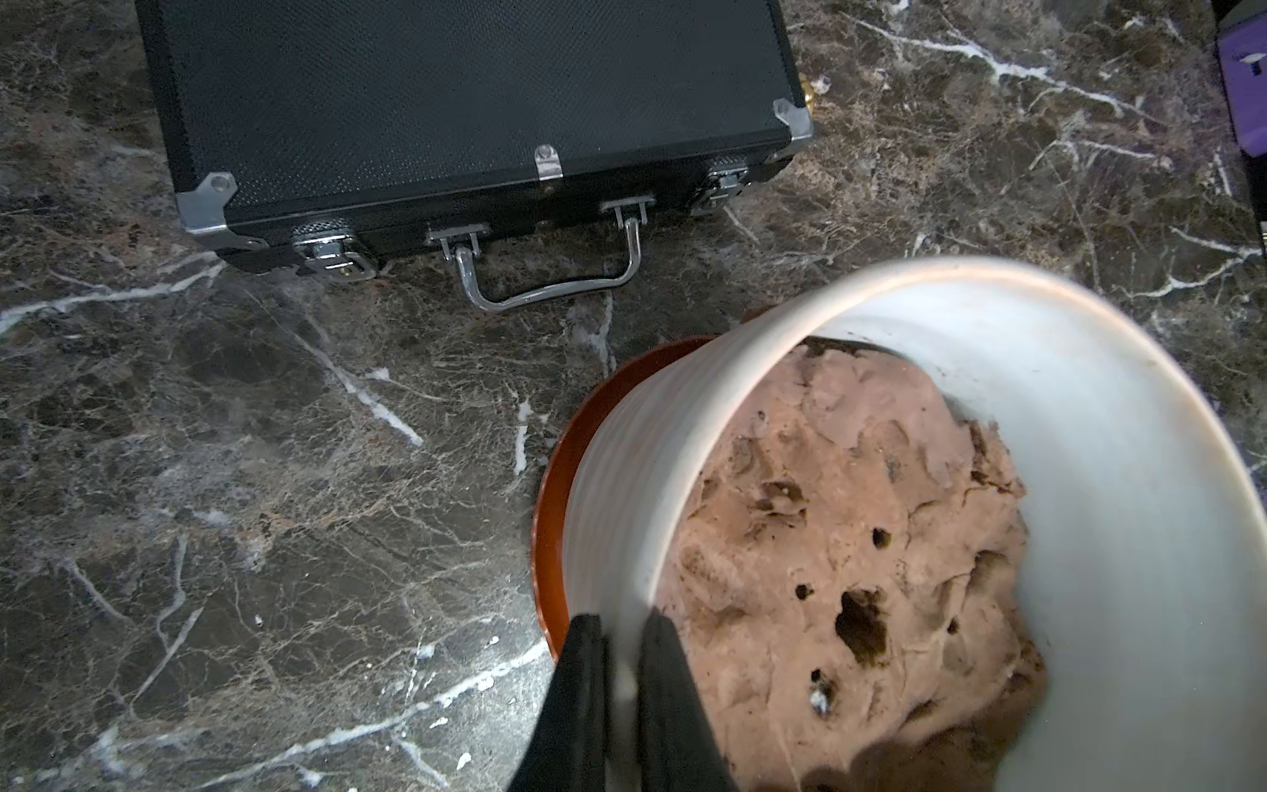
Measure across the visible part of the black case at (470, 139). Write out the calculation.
Actual span ~ 29.2 cm
Edge pixels: (165, 139), (807, 139)
Span in the image = 807 - 165 = 642 px
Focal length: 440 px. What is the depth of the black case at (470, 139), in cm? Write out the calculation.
Distance from the camera = focal length * actual span / span in the image = 440 * 29.2 / 642 = 20.0 cm
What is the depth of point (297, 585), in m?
0.226
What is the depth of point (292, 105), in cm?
18.9
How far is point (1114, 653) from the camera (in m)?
0.148
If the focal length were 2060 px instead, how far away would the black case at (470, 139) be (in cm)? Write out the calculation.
Distance from the camera = focal length * actual span / span in the image = 2060 * 29.2 / 642 = 93.7 cm
